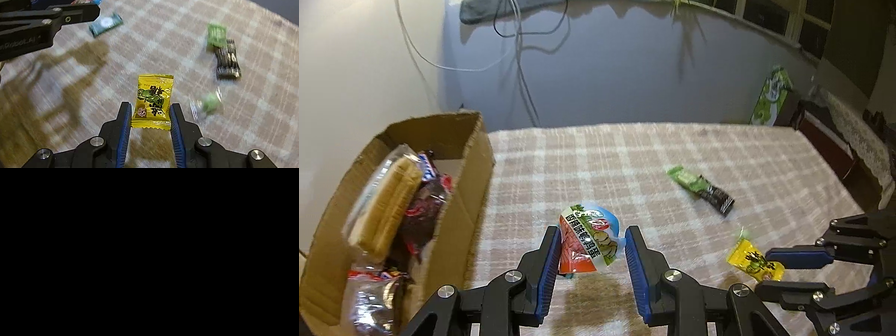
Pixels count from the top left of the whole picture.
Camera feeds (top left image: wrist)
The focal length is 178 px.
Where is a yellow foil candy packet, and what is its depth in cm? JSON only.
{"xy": [152, 101], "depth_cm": 12.0}
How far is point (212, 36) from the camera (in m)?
0.206
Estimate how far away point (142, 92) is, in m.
0.126
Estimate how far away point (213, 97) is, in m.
0.166
